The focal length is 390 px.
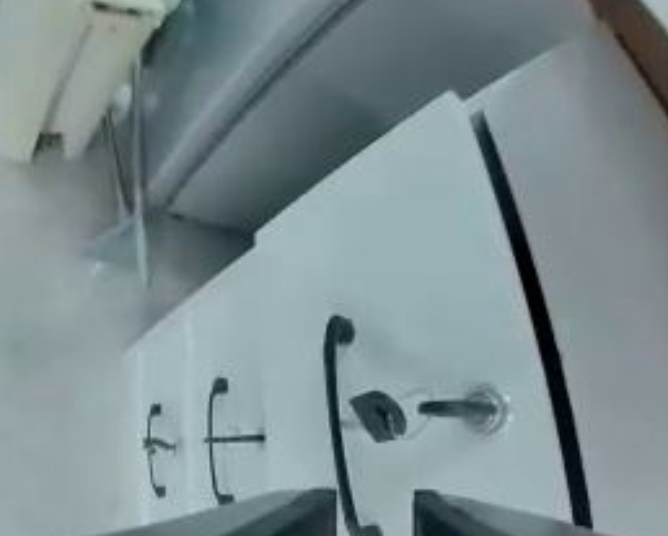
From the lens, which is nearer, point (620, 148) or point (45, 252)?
point (620, 148)

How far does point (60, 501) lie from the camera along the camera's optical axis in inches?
18.35

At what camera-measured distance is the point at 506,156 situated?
0.17 m

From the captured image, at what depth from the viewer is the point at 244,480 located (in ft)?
1.01

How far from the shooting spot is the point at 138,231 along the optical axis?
0.66m

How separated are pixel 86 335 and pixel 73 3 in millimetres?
479

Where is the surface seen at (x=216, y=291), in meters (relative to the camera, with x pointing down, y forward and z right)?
(0.023, 0.398, -0.121)

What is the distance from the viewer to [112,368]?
1.957 feet

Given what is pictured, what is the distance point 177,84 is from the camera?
0.59 metres

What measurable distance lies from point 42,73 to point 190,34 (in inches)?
10.03

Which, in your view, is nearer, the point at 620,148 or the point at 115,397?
the point at 620,148

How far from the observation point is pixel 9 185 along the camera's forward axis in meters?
0.58

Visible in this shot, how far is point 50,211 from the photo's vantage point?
614 mm

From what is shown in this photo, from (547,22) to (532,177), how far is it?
0.40 m

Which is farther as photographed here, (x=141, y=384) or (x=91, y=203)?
(x=91, y=203)

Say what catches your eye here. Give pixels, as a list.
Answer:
- drawer handle (335, 400)

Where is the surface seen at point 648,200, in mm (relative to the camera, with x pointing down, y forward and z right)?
(-27, 118, 113)

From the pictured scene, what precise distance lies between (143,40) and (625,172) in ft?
1.83
